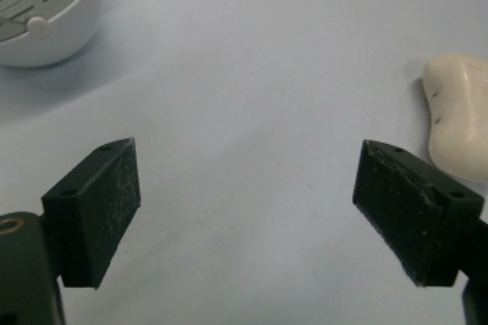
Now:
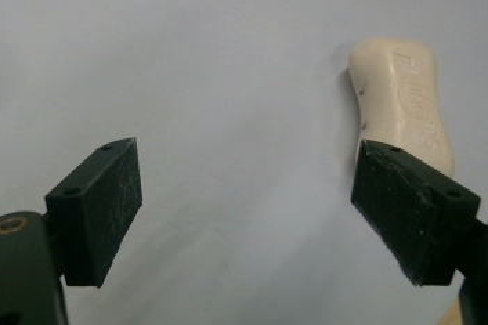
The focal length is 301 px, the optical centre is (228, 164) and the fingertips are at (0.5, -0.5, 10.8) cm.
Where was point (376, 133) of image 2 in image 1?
[451, 125]
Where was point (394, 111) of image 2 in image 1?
[469, 107]
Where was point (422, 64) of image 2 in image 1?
out of view
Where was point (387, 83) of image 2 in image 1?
[462, 86]
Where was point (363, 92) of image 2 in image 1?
[437, 94]
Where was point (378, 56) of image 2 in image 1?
[453, 65]
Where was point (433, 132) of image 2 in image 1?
out of view
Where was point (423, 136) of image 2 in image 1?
out of view
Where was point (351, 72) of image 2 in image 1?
[425, 79]
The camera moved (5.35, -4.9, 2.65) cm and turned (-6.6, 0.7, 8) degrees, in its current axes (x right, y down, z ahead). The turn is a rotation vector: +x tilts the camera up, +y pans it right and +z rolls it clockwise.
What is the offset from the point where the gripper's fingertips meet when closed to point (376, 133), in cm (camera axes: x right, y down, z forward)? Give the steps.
In image 1: (451, 125)
Lens distortion: small
Corrected for the turn = (451, 125) rotated by (6.6, -0.7, -8) degrees = (441, 58)
Disparity in y = 58 - 133 = -75 px
Pixels from centre = 58 - 164 = -106 px
Depth = (focal length · move down - pixels from centre · move ahead) / disparity = (301 · (-4.9) - (-106) · 2.65) / (-75) = (-1474.9 - (-280.9)) / (-75) = -1194 / (-75) = 15.9 cm
Right of the camera = (x - centre x) · depth / focal length = (376 - 228) · 15.9 / 301 = 7.8 cm
Down from the camera = (y - centre y) · depth / focal length = (133 - 164) · 15.9 / 301 = -1.6 cm
From the fingertips = (right, down, depth) - fingertips = (7.8, -1.6, 15.9) - (0.5, -0.5, 10.8) = (7.3, -1.1, 5.1) cm
If I closed now, would that point be between the fingertips? no
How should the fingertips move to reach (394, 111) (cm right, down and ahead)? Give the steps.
In image 1: (469, 107)
Lens distortion: small
Corrected for the turn = (469, 107) rotated by (6.6, -0.7, -8) degrees = (459, 37)
Disparity in y = 37 - 111 = -74 px
Pixels from centre = 37 - 164 = -127 px
Depth = (focal length · move down - pixels from centre · move ahead) / disparity = (301 · (-4.9) - (-127) · 2.65) / (-74) = (-1474.9 - (-336.55)) / (-74) = -1138.35 / (-74) = 15.4 cm
Right of the camera = (x - centre x) · depth / focal length = (394 - 228) · 15.4 / 301 = 8.5 cm
Down from the camera = (y - centre y) · depth / focal length = (111 - 164) · 15.4 / 301 = -2.7 cm
From the fingertips = (right, down, depth) - fingertips = (8.5, -2.7, 15.4) - (0.5, -0.5, 10.8) = (8.0, -2.2, 4.6) cm
If I closed now, would that point be between the fingertips? no
